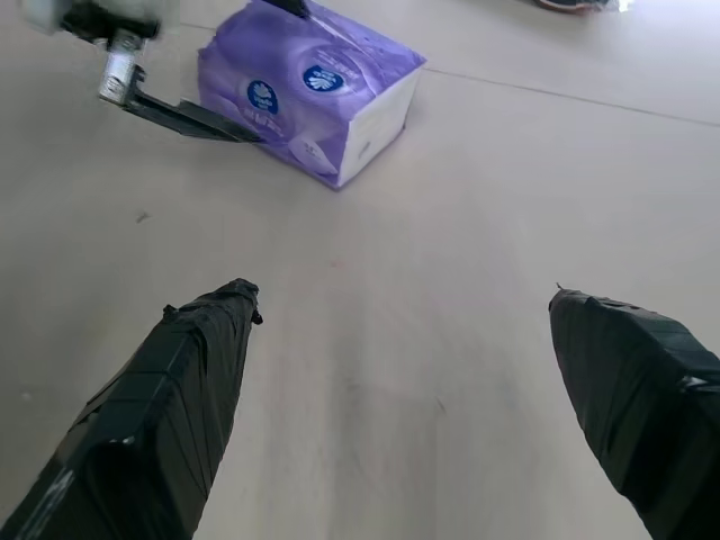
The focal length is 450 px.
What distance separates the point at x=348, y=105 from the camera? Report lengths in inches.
8.2 inches

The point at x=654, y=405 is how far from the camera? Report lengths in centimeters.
6.6 centimeters

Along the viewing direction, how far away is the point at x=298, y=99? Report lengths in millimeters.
214 millimeters

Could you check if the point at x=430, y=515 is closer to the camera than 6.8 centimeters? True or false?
false

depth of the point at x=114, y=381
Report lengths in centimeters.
6.3 centimeters

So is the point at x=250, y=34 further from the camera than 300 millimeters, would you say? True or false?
false

